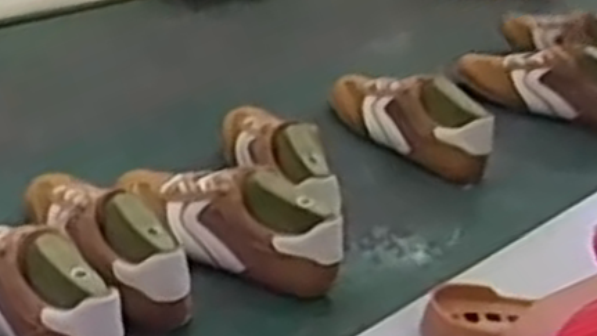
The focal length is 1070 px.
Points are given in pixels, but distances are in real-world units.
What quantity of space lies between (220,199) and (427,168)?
413 millimetres

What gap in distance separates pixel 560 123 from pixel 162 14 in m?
0.716

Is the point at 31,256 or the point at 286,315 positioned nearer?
the point at 31,256

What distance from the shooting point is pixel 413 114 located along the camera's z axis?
1.365 metres

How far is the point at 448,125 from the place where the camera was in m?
1.348

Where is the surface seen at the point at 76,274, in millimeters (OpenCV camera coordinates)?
(-181, 87, 861)

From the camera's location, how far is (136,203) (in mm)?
970

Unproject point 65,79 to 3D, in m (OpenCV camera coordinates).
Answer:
(-0.365, -0.140, 1.658)

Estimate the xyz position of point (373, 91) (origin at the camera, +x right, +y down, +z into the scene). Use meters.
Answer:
(0.098, -0.101, 1.434)

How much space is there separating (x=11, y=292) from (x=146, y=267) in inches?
4.76

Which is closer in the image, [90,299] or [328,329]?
[90,299]

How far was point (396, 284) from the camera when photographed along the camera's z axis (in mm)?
1047

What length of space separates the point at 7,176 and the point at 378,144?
48.5 cm

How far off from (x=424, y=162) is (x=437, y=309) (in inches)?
20.23

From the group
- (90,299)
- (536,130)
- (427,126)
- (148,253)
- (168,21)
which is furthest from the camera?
(168,21)

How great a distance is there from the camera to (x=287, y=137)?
1.158 m

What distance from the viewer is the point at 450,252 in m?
1.166

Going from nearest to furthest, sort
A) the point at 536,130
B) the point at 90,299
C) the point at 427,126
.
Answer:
the point at 90,299, the point at 427,126, the point at 536,130

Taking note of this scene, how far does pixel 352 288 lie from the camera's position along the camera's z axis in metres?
1.060

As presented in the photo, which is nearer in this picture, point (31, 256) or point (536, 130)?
point (31, 256)

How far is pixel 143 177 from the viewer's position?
3.778ft

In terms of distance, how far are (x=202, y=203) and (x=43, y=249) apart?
8.74 inches

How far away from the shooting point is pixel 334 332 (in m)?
0.973
